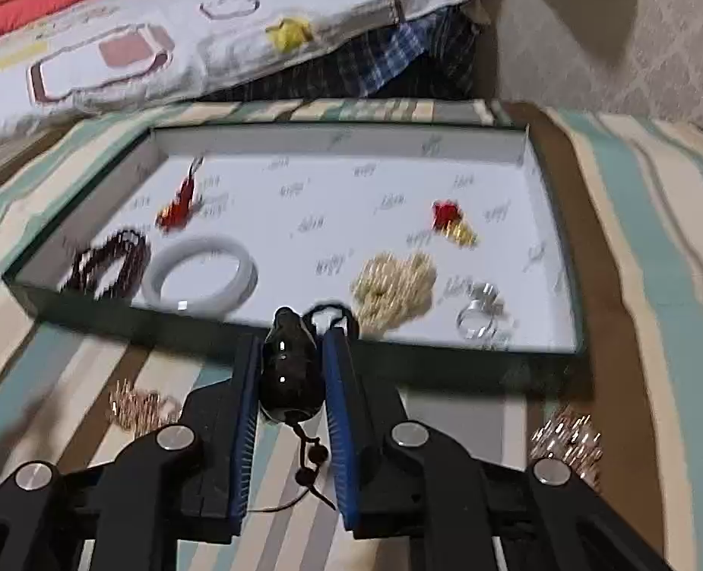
Prompt: How far is the glossy black pendant @ (x=286, y=371) located from the shallow green-rimmed tray @ (x=302, y=264)? [centimetres]
Response: A string stretched from the glossy black pendant @ (x=286, y=371) to the shallow green-rimmed tray @ (x=302, y=264) would measure 17.5 cm.

Prompt: Hey, which is nearer the camera, the glossy black pendant @ (x=286, y=371) or the shallow green-rimmed tray @ (x=302, y=264)?
Response: Comparing the glossy black pendant @ (x=286, y=371) and the shallow green-rimmed tray @ (x=302, y=264), the smaller distance from the camera belongs to the glossy black pendant.

Prompt: depth from camera for the spot at (x=100, y=418)
[centimetres]
Response: From where the picture was taken, the spot at (x=100, y=418) is about 20.8 cm away.

Prompt: Which is at a greater distance from the camera, the red tassel charm @ (x=182, y=204) or the spot at (x=162, y=4)?
Response: Of the red tassel charm @ (x=182, y=204) and the spot at (x=162, y=4), the camera is farther from the spot at (x=162, y=4).

Prompt: I'd like to know the distance between the spot at (x=162, y=4) and the red tassel charm @ (x=182, y=204). [centimetres]
Response: A straight line from the spot at (x=162, y=4) to the red tassel charm @ (x=182, y=204) would be 82.7 cm long.

Prompt: I'd like to know the distance between the spot at (x=77, y=308) and the spot at (x=55, y=372). [centimetres]
Response: The spot at (x=77, y=308) and the spot at (x=55, y=372) sit about 4.1 cm from each other.

Prompt: Along the viewing direction, how far away is the spot at (x=318, y=168)? [centimetres]
Response: From where the picture was taken, the spot at (x=318, y=168) is about 36.3 cm away.

